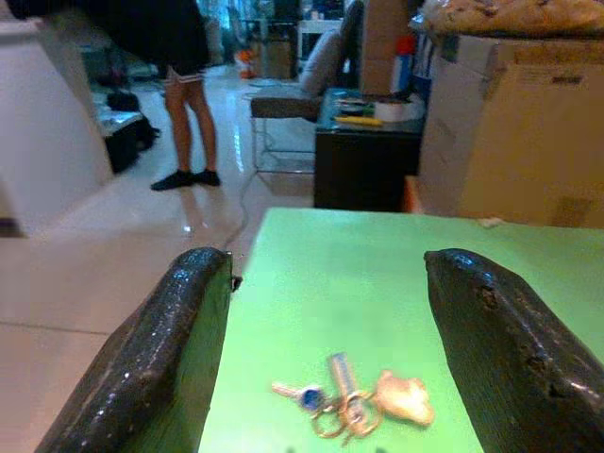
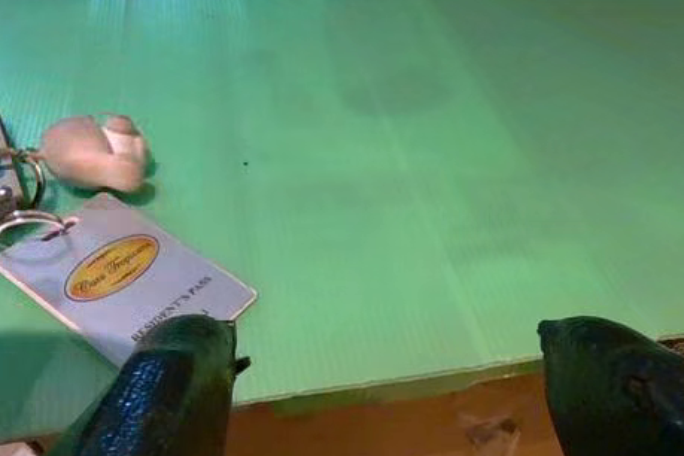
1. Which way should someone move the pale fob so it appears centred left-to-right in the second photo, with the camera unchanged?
Right
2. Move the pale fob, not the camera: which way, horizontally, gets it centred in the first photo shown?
Left
